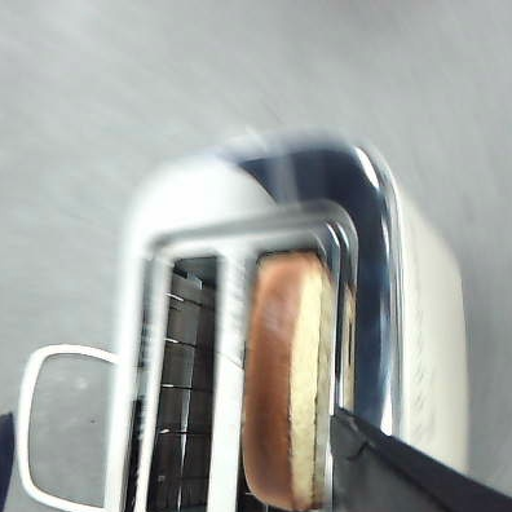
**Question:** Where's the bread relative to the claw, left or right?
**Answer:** Right.

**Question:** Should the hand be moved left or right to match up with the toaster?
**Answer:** Right.

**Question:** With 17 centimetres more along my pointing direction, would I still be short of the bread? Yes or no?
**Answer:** No.

